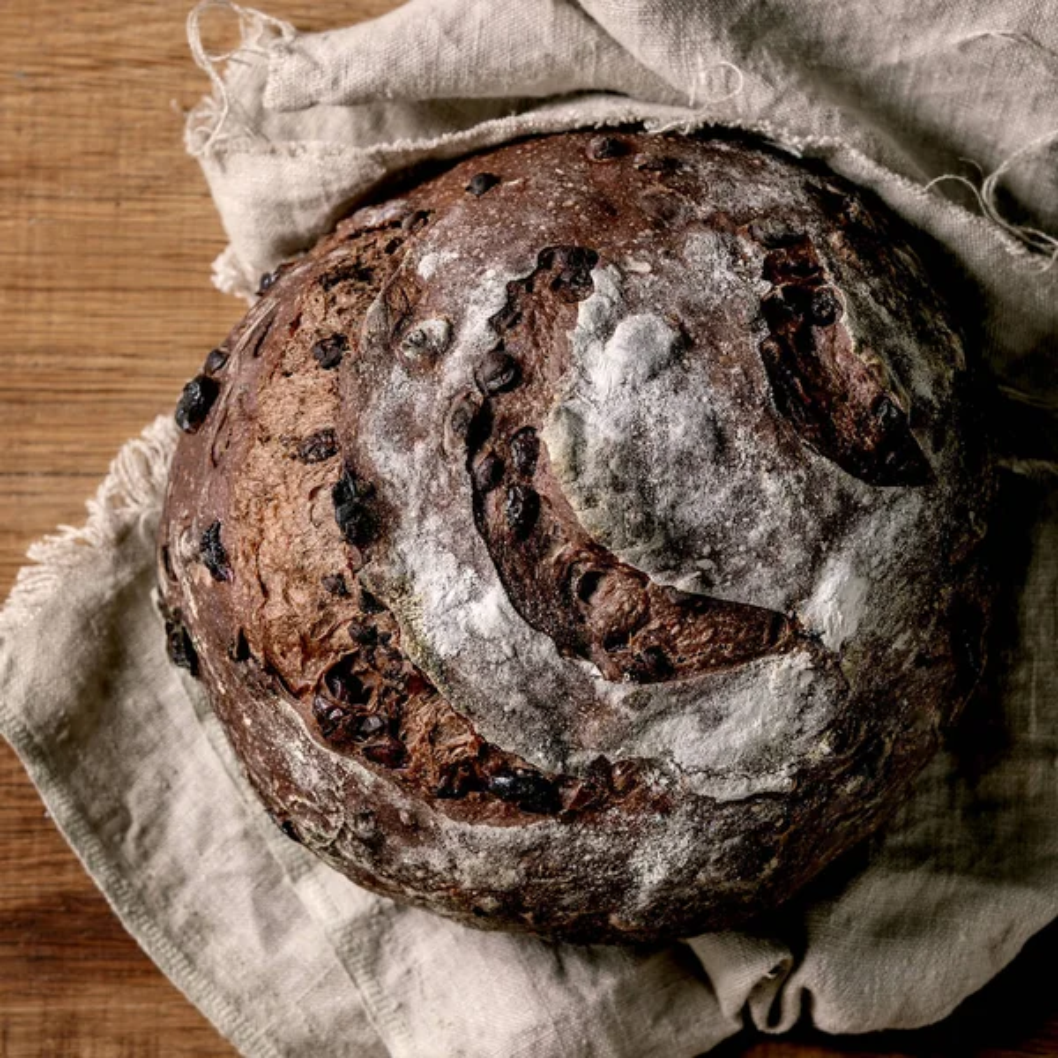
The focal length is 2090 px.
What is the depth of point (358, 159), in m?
0.59
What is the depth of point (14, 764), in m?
0.68
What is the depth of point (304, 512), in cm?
52.8
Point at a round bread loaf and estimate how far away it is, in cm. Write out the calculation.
Pixel: (582, 533)
Edges: (237, 752), (942, 307)
Size in pixels = √((942 - 237)² + (752 - 307)²) = 834 px
Actual size ≈ 21.0 cm
Distance from the camera = focal length · actual size / size in pixels = 2090 · 21.0 / 834 = 52.6 cm
